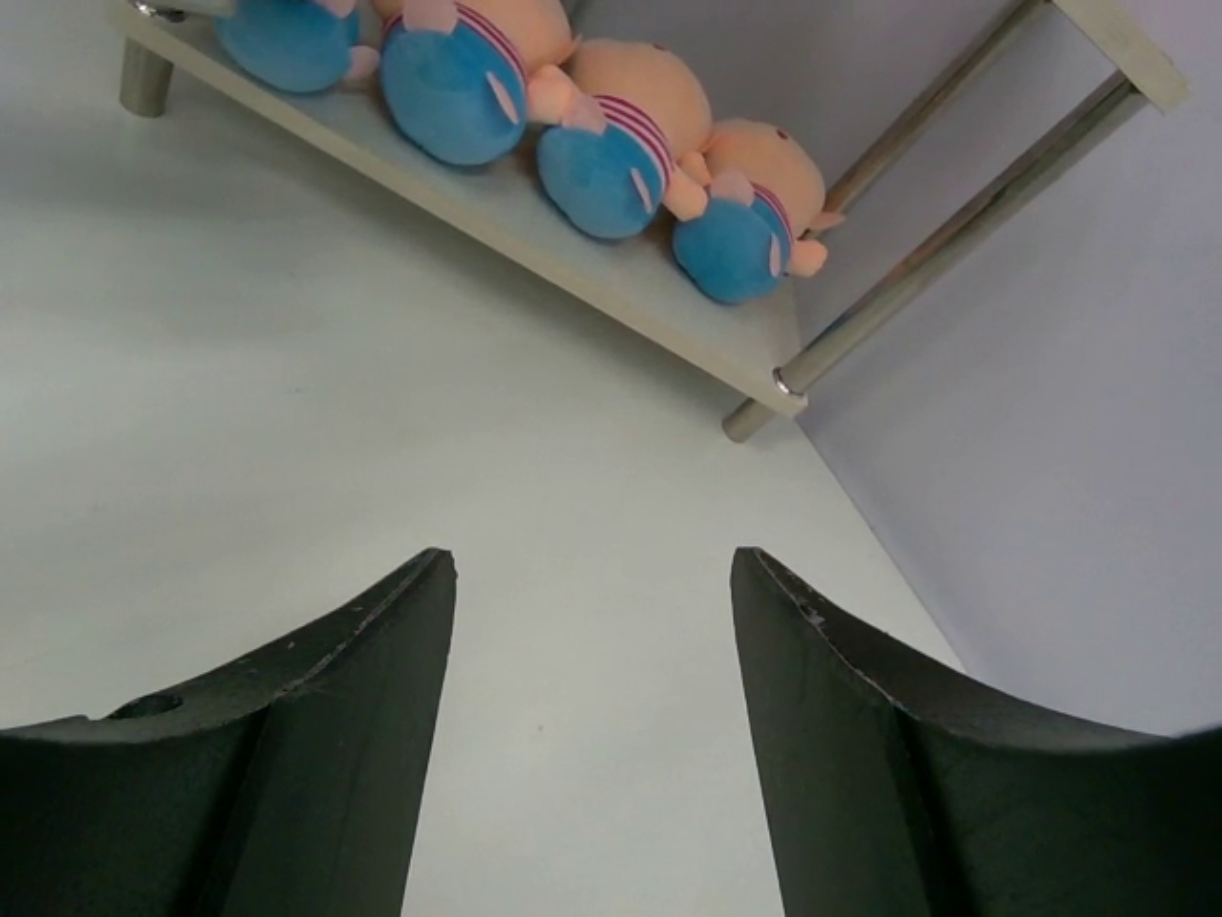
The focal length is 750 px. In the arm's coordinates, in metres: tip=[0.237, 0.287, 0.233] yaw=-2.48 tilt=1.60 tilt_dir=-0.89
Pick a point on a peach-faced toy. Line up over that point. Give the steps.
Peach-faced toy: pixel (461, 62)
Going straight down, the gripper lands at: (286, 837)
Offset right in the picture: about -0.046 m, after correcting for the viewing angle (in raw pixels, the point is right of the landing spot)
Offset up in the picture: about 0.364 m
Picture right, in the arm's axes = (cos(yaw), sin(yaw)) = (cos(-2.48), sin(-2.48)) = (-0.789, -0.614)
Picture up, in the arm's axes = (-sin(yaw), cos(yaw)) = (0.614, -0.789)
Move = offset right * picture right + offset up * picture up = -0.046 * (-0.789, -0.614) + 0.364 * (0.614, -0.789) = (0.260, -0.259) m
New position = tip + move = (0.237, 0.287) + (0.260, -0.259) = (0.497, 0.028) m
Distance to move = sqrt(0.260^2 + (-0.259)^2) = 0.367 m
Lined up before moving (within 0.02 m)? 0.367 >= 0.02, so no
